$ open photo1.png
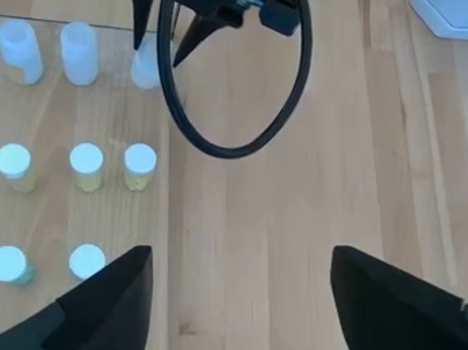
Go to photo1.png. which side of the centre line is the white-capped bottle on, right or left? Left
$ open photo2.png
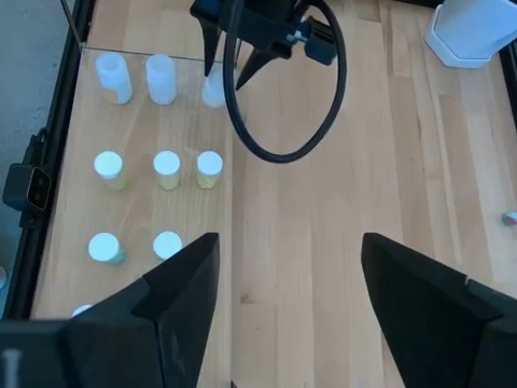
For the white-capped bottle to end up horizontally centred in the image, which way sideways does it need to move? Right
